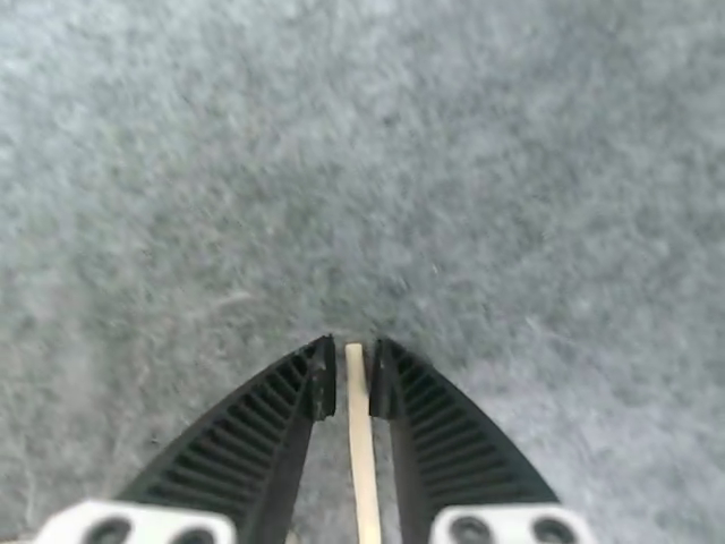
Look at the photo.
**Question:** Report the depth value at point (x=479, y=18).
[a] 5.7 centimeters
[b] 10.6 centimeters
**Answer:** [b]

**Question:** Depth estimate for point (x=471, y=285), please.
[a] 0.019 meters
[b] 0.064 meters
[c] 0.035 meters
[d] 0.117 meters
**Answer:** [d]

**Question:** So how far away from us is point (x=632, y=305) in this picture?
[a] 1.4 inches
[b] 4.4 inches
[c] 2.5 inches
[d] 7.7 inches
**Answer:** [b]

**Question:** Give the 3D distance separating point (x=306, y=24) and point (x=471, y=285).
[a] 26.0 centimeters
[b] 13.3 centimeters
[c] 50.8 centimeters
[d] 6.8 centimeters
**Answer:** [d]

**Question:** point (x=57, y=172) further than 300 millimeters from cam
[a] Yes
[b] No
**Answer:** [b]

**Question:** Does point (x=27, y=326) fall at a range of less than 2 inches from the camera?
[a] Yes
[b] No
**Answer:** [b]

